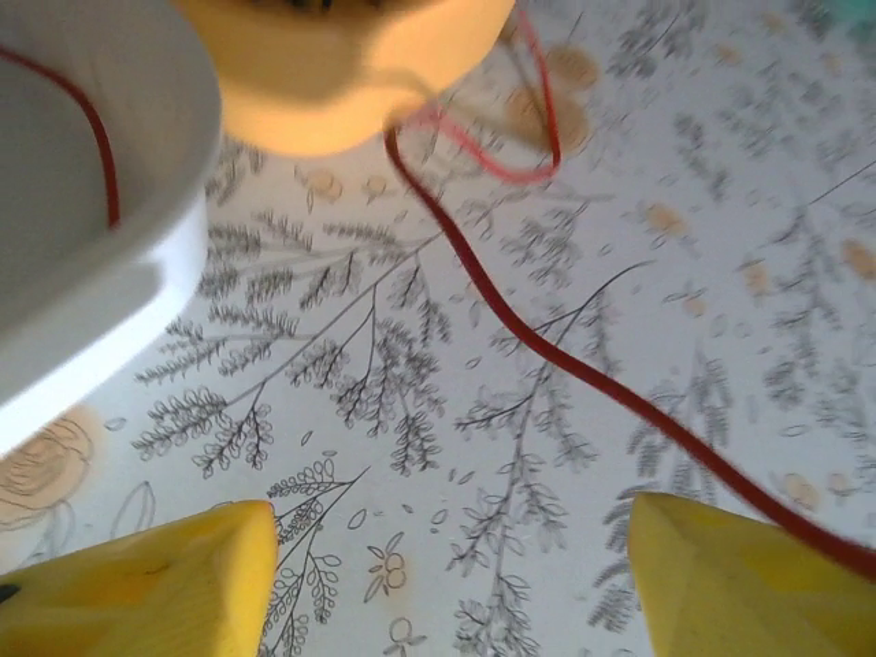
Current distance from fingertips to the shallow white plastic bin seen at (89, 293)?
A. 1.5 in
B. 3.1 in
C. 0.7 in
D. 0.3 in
B
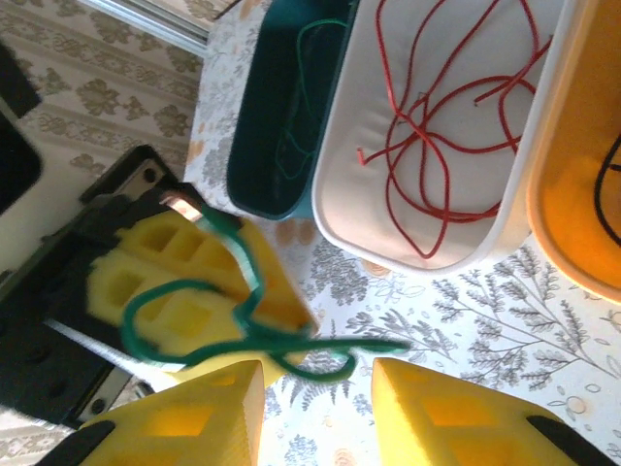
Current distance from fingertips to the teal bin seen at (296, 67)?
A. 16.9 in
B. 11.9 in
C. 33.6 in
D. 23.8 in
A
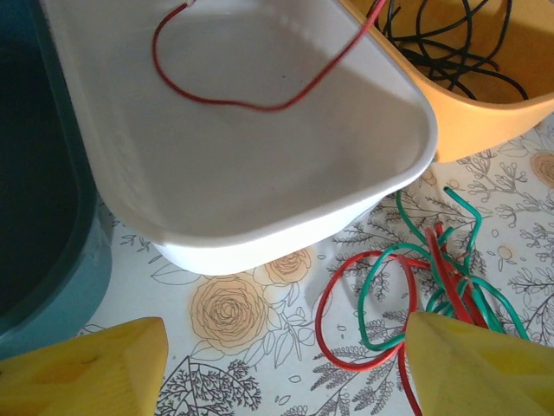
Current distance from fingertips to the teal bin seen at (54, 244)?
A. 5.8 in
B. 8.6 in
A
